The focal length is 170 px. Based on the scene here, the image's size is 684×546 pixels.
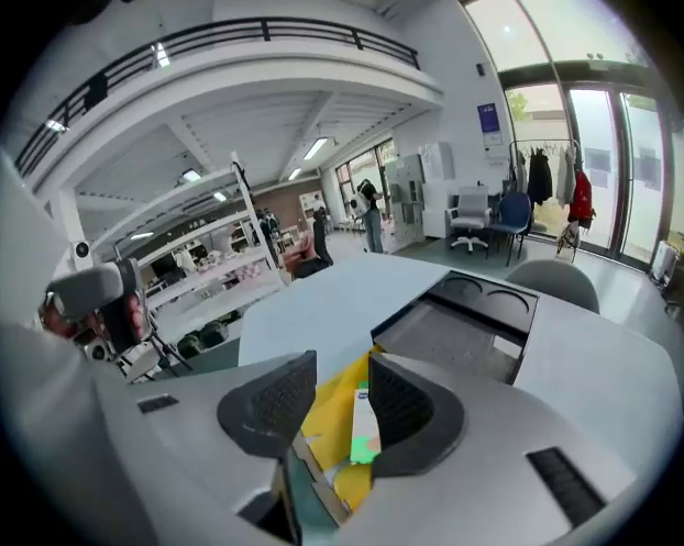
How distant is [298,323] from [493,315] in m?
0.458

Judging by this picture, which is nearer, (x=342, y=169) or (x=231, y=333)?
(x=231, y=333)

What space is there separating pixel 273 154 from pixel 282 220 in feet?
8.071

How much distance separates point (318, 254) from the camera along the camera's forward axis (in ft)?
7.910

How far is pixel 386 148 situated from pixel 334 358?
17.154 ft

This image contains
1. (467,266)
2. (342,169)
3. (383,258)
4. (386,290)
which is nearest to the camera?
(386,290)

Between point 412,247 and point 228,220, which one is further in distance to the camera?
point 412,247

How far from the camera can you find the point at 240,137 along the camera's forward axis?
227.1 centimetres

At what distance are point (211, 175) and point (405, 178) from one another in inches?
131.54

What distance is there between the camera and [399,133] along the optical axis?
3.055 metres

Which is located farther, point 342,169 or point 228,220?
point 342,169

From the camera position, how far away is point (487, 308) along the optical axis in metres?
0.227

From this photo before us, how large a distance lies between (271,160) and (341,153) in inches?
90.11

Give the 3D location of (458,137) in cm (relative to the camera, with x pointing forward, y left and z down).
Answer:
(211.2, -207.1, -242.0)

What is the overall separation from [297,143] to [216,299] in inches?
143.08

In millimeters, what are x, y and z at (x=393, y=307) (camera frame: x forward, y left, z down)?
(449, -143, 96)

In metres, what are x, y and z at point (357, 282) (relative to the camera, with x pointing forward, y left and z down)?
(0.597, -0.058, 0.036)

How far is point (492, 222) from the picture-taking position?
71.87 inches

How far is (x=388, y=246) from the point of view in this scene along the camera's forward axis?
3.846 m

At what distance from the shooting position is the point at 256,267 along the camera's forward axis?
2155mm

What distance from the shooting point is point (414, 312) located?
0.972 feet

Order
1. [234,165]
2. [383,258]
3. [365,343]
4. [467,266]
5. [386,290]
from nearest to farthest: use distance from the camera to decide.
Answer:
[365,343], [386,290], [383,258], [234,165], [467,266]

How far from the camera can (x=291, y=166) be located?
14.989ft
